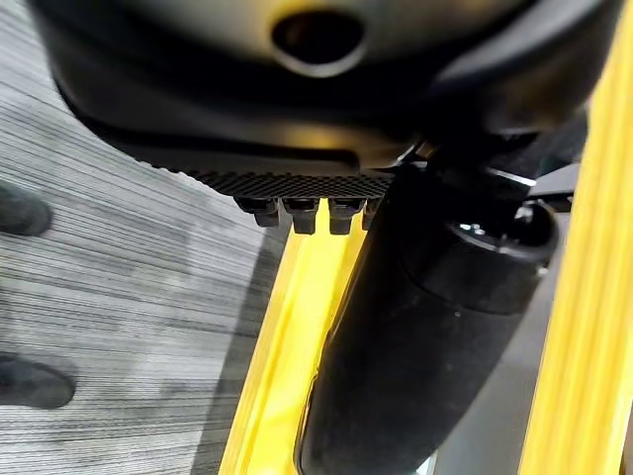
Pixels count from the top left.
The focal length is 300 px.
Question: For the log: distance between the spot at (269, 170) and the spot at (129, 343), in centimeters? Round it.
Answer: 60 centimeters

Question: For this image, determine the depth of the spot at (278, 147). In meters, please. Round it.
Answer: 0.06 meters

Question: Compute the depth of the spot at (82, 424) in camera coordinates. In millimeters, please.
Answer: 496 millimeters

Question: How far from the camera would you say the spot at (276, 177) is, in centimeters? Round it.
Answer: 8 centimeters

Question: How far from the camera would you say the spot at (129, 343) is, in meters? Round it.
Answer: 0.53 meters

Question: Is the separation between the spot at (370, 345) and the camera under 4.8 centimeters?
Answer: No

